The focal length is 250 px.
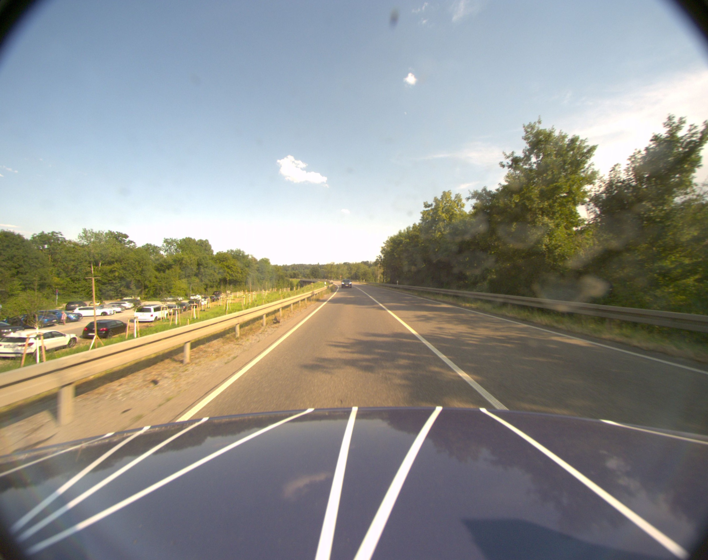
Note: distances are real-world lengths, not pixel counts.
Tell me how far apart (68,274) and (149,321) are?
160 ft

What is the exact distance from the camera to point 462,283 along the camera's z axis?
2259 centimetres

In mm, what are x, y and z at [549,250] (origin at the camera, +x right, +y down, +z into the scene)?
(9302, -1544, 11935)

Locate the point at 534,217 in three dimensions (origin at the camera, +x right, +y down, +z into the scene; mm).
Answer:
(8287, -3021, 11493)

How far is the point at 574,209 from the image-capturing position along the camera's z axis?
1270cm

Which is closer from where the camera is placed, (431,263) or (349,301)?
(349,301)

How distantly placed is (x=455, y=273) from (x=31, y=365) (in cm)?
2832

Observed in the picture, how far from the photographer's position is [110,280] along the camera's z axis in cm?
6010

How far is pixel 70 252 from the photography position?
54.8m

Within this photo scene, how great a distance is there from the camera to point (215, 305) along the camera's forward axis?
167 ft

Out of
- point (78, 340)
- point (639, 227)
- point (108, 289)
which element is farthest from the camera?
point (108, 289)

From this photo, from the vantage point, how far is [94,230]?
6185cm

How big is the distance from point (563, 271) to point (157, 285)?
7746cm

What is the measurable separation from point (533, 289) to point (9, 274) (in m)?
58.7

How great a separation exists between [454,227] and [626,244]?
11.3 m

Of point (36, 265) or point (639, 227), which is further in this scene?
point (36, 265)

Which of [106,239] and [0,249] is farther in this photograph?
[106,239]

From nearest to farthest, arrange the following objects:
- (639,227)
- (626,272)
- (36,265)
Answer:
(639,227)
(626,272)
(36,265)

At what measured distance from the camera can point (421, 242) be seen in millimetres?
31075

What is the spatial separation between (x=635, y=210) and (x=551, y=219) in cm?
427

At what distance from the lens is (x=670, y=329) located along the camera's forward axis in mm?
5023

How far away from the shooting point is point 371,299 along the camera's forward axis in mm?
20281

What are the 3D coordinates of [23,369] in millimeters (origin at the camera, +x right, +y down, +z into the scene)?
(-16191, 4225, 12114)
